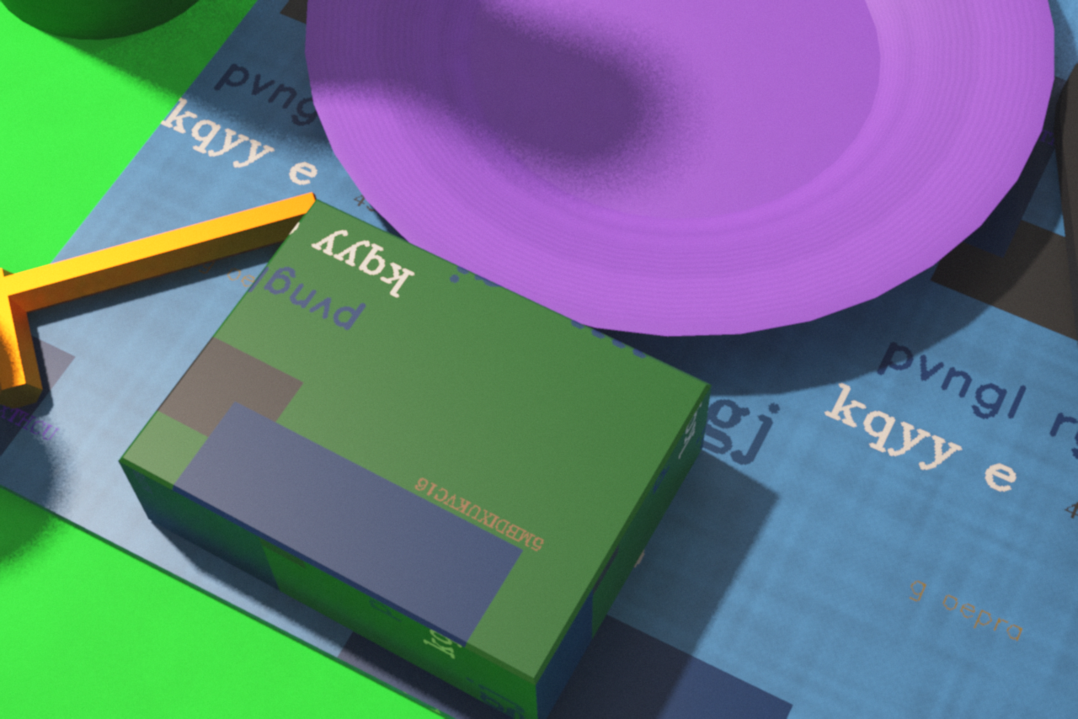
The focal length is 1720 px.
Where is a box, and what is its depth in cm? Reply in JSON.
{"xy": [422, 457], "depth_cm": 31.8}
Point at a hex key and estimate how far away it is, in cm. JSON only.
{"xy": [122, 274], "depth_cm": 36.5}
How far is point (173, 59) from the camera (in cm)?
40.4
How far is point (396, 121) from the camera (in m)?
0.376
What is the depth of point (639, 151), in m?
0.381
